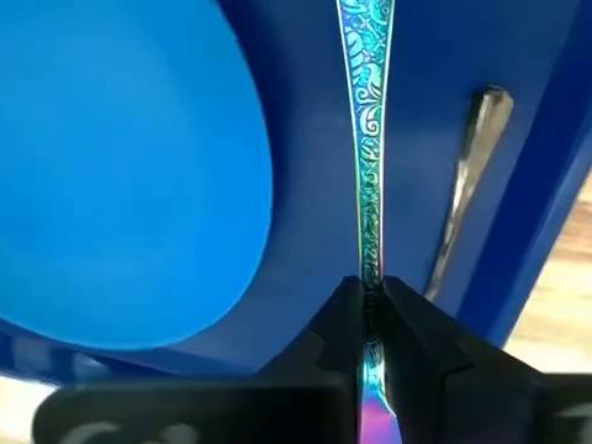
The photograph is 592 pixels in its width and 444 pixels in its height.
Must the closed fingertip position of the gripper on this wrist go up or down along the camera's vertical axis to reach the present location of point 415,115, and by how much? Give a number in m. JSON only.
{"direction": "up", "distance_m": 0.068}

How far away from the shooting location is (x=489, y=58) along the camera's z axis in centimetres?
15.7

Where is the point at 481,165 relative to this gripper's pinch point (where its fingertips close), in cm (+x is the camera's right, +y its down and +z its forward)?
(6.3, -4.6, 6.5)

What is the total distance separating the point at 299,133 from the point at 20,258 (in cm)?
20.0

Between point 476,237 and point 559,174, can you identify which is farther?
point 476,237

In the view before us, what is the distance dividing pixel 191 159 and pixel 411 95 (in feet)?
0.36

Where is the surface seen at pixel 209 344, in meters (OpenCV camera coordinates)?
(-0.059, 0.084, 0.280)

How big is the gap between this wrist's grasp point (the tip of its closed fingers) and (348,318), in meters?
0.03

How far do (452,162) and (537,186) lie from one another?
0.04 metres

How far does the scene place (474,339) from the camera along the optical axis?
0.221 feet

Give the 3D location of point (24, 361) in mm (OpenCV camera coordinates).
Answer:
(-188, 97, 294)

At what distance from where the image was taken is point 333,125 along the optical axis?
0.603 ft

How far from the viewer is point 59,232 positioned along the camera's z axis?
25.2cm

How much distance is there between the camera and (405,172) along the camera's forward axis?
0.19m

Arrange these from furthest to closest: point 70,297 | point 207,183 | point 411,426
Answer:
point 70,297 > point 207,183 > point 411,426

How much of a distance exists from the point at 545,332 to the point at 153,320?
0.23m

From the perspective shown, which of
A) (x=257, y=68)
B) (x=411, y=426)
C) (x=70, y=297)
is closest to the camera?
(x=411, y=426)

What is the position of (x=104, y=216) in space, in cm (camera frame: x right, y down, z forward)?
(-10.8, -0.3, 23.8)

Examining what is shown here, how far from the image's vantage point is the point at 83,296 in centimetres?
26.2

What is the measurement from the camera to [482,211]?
0.612ft

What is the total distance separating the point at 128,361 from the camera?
0.29 meters

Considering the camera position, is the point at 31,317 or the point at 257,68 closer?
the point at 257,68

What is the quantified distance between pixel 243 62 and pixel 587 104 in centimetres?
13.6

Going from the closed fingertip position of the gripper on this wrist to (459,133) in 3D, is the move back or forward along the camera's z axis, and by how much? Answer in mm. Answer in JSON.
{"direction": "forward", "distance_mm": 65}

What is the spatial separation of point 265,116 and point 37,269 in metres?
0.18

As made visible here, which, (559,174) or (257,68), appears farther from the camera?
(257,68)

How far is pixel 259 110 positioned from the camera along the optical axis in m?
0.18
